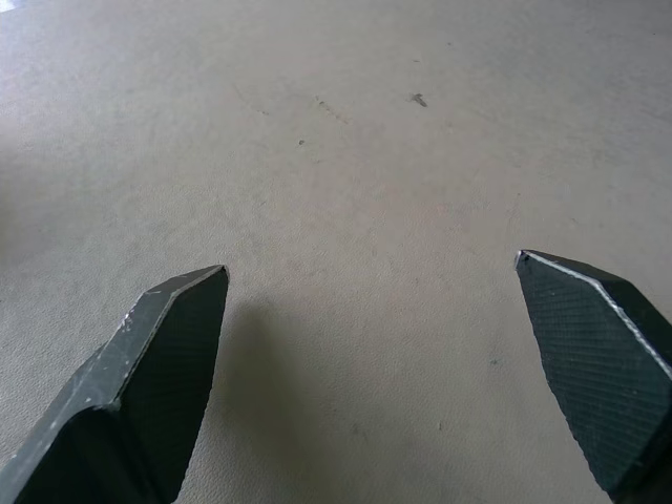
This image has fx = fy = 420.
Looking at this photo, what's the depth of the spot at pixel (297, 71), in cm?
16.9
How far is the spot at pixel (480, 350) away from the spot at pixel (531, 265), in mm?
25
